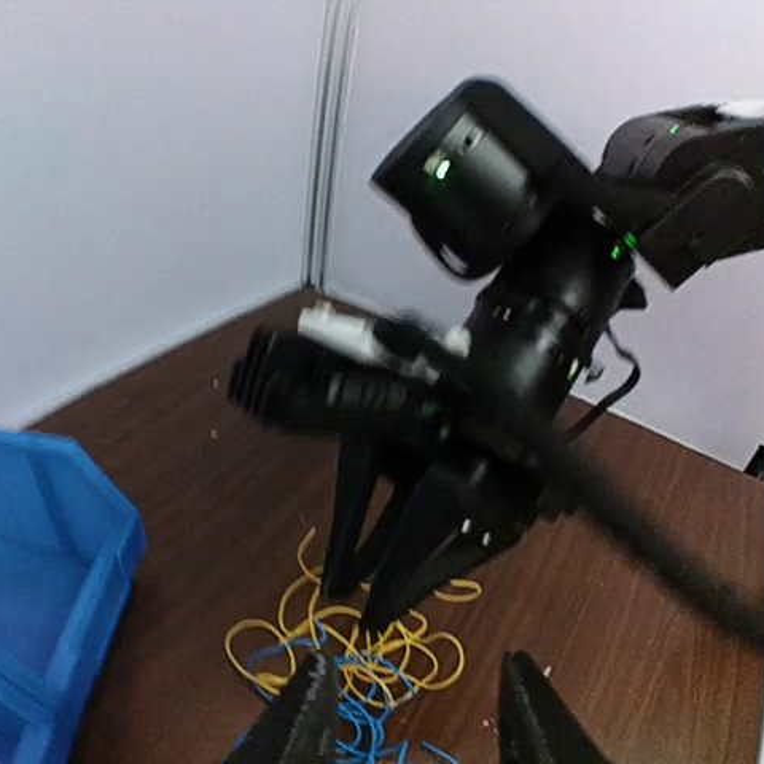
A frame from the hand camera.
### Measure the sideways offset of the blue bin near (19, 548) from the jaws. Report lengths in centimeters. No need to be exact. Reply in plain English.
Around 31 cm to the left.

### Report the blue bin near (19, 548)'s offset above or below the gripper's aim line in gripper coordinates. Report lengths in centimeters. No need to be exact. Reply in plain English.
Move 16 cm down.

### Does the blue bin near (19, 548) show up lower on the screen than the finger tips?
No.

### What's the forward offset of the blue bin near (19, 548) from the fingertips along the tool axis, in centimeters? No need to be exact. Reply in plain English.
Approximately 19 cm.

